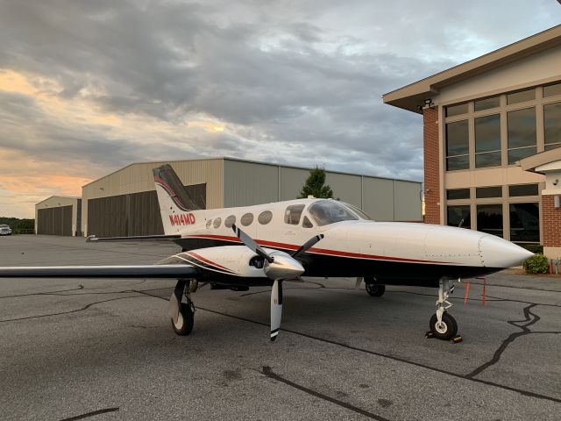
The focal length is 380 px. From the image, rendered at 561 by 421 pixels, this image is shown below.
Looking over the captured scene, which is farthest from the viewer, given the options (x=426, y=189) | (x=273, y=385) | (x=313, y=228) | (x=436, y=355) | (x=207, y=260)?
(x=426, y=189)

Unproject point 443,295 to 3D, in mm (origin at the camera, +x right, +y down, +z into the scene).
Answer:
(2915, 1508, 6688)

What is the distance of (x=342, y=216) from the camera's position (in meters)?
8.65

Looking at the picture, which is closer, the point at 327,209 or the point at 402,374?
the point at 402,374

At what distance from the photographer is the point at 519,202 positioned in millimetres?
18531

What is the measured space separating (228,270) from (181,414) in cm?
285

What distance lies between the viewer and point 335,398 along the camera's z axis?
4.34 metres

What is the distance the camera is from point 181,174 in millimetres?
40656

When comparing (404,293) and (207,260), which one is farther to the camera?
(404,293)

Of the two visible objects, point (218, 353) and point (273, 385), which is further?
point (218, 353)

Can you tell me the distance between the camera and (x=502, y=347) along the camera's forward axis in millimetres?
6145

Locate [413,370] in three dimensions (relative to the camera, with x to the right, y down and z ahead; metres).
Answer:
(1.83, 2.21, 5.18)

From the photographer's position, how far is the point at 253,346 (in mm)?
6367

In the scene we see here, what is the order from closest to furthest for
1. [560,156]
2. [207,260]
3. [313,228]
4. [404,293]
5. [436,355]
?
[436,355]
[207,260]
[313,228]
[404,293]
[560,156]

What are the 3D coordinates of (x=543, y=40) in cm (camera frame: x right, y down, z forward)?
(1209, -781, 1728)

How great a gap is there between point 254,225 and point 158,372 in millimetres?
5094

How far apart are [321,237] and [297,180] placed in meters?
33.8

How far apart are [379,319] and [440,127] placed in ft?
55.0

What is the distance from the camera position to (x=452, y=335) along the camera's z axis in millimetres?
6438

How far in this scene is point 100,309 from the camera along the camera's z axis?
9.30 meters

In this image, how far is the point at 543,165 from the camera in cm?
1555

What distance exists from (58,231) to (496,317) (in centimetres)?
8587

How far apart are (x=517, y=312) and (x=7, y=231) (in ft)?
282
